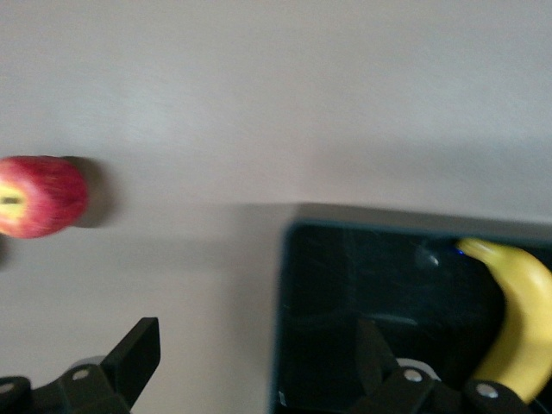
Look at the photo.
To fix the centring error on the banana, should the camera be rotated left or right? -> right
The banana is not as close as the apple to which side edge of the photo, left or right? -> left
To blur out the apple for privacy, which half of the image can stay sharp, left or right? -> right
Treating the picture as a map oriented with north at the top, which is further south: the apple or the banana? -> the banana
